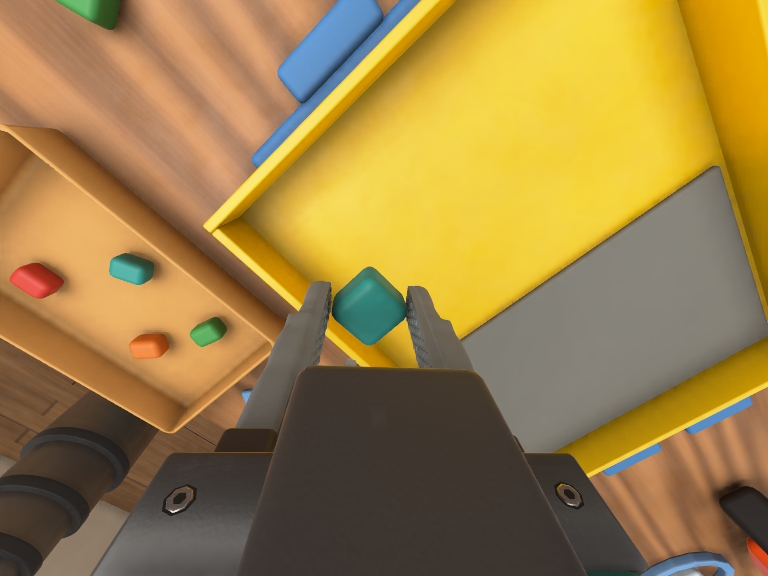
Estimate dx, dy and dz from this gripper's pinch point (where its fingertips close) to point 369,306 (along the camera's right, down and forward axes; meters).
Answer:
(0.002, 0.004, -0.024)

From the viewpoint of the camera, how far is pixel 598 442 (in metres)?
0.389

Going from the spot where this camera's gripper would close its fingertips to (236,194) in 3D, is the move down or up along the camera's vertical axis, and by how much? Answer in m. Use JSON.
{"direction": "up", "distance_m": 0.072}

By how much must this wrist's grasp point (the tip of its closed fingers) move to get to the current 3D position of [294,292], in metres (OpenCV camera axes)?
(-0.068, -0.001, 0.088)

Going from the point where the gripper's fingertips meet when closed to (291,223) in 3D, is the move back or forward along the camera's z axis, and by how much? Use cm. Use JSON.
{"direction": "forward", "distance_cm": 10.4}

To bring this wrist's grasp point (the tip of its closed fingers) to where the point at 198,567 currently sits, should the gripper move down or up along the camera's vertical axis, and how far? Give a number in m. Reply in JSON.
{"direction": "down", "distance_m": 0.033}

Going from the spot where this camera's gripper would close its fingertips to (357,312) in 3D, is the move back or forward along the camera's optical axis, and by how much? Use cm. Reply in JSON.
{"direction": "back", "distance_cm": 2.3}

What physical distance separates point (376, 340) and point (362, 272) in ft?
0.116

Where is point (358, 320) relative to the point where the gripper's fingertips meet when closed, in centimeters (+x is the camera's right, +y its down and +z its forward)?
(-0.4, 1.1, -2.2)

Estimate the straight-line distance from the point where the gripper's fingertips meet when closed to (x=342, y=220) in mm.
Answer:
128

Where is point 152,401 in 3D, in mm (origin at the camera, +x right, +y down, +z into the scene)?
(-265, 130, 342)

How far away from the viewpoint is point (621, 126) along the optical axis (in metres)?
0.255

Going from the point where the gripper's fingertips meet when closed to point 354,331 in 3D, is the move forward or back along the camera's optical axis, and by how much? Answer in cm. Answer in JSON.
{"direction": "back", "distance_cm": 1.9}

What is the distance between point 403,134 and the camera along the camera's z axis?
0.814 ft

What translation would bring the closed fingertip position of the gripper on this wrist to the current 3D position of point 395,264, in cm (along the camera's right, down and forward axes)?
(2.0, -2.8, 12.6)

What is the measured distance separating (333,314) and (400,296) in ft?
0.118

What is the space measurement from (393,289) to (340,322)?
3.2 cm

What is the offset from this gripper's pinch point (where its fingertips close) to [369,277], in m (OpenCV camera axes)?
(0.002, -0.010, -0.025)

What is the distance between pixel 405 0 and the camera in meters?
0.220

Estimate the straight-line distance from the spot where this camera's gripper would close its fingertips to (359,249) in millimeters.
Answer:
126
